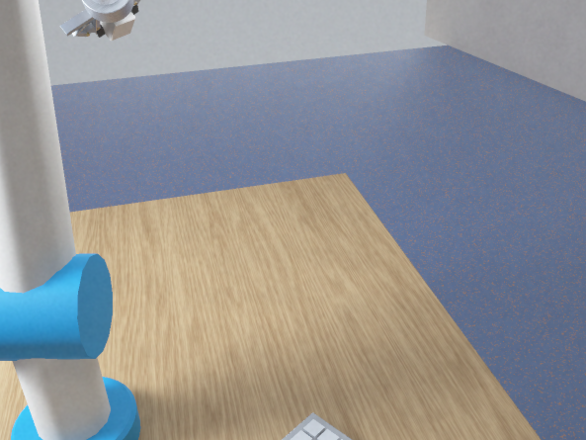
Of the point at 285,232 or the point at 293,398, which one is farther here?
the point at 285,232

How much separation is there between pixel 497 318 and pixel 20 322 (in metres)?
1.80

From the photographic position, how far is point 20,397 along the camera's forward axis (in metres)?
0.70

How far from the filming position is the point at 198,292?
863 mm

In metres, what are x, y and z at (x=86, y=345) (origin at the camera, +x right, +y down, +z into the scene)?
(-0.177, 0.108, 0.530)

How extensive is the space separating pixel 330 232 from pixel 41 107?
569 mm

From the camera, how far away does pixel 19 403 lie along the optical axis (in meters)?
0.70

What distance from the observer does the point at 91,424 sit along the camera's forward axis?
603mm

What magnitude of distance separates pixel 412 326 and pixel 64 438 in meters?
0.42

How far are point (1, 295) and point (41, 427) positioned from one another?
15.7 cm

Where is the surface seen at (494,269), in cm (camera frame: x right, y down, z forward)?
(75.1, 18.4, 228.4)

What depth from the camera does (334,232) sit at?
0.98 metres

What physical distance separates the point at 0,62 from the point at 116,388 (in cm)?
36.1

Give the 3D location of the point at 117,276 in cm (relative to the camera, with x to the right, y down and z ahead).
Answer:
(-25.7, 8.2, 90.3)

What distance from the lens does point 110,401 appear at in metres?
0.65

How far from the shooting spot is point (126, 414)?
0.63m

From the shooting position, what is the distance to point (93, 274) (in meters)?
0.55

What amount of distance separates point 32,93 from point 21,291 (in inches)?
6.42

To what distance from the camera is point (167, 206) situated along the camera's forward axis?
3.547 ft
